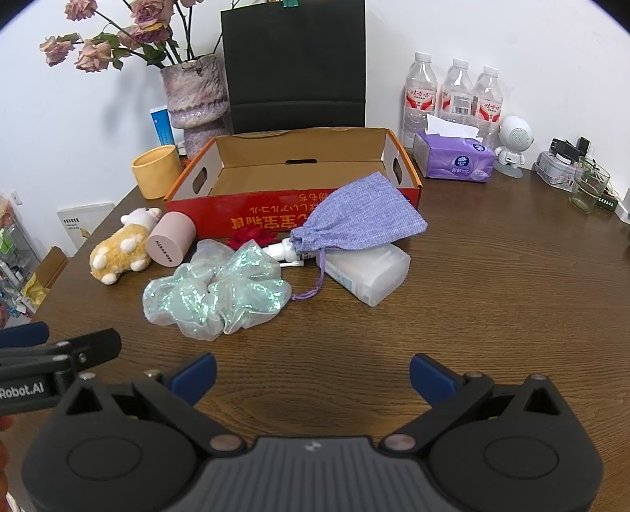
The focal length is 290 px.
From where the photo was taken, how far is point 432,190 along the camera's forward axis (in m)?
0.467

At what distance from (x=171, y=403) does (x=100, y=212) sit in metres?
1.140

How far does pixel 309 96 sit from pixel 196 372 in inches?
19.54

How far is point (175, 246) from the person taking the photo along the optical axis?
1.095 ft

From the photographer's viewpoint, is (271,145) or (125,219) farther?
(271,145)

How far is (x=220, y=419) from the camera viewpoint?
214mm

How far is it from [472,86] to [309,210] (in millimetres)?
453

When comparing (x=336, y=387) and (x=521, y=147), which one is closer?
(x=336, y=387)

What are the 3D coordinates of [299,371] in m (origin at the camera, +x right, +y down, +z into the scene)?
(-0.013, 0.101, 0.248)

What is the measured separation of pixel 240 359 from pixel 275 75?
462 mm

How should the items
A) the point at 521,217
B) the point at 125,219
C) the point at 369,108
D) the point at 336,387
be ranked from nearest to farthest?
the point at 336,387 → the point at 125,219 → the point at 521,217 → the point at 369,108

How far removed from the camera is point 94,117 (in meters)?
0.641

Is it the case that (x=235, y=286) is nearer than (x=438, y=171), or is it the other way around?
(x=235, y=286)

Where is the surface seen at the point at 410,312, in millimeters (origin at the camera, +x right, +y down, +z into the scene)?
(97, 56, 288)

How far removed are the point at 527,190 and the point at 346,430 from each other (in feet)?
1.872

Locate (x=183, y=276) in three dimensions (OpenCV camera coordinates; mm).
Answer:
(-127, 18, 268)

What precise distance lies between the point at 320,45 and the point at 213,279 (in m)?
0.414

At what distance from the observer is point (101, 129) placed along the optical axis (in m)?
0.670

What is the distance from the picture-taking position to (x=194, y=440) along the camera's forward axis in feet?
0.168

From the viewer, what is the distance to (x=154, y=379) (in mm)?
82

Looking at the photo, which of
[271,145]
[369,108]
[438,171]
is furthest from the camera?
[369,108]

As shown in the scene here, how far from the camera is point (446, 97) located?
490 mm

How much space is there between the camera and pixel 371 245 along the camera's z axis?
0.289 metres
